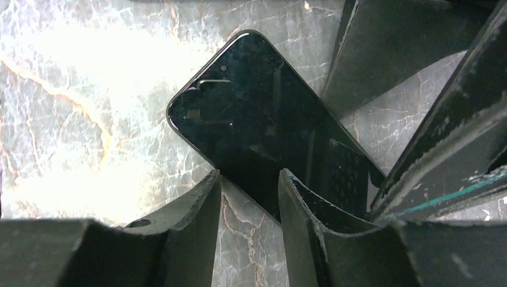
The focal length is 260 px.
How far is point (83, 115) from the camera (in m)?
0.135
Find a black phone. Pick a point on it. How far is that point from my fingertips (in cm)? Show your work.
Where the fingertips would meet: pixel (249, 173), depth ≈ 15.0 cm
Black phone: pixel (247, 113), depth ≈ 14.9 cm
Forward = object depth - fingertip depth = 14.9 - 15.0 = -0.1 cm
Right of the fingertips ≈ -0.1 cm
Down from the fingertips ≈ -3.5 cm
Distance = √(forward² + right² + down²) = √((-0.1)² + (-0.1)² + (-3.5)²) = 3.5 cm
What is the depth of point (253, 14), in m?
0.152
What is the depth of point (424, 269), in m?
0.031
